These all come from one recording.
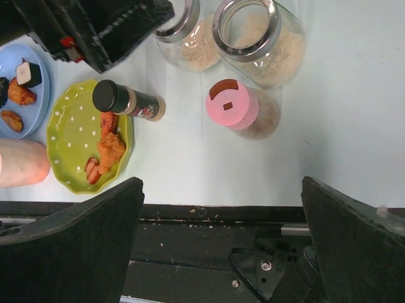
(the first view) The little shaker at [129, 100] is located 9.9 inches from the end effector's fingertips.
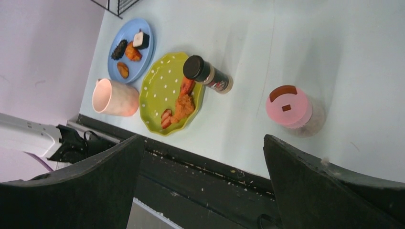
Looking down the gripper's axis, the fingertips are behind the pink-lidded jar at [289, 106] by 2.9 inches.
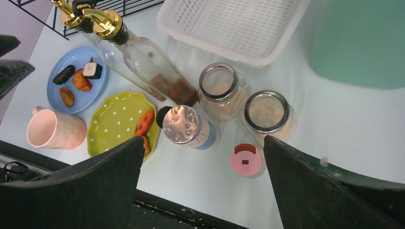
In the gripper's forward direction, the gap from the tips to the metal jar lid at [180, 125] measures 3.7 inches.
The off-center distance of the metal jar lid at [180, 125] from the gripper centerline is 1.3 inches to the left.
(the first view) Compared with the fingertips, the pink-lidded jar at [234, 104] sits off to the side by 0.4 inches to the right.
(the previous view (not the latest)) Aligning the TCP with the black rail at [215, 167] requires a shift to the right.
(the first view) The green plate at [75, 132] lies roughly 17.0 inches from the fingertips.
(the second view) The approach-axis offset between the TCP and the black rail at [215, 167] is 3.7 inches.
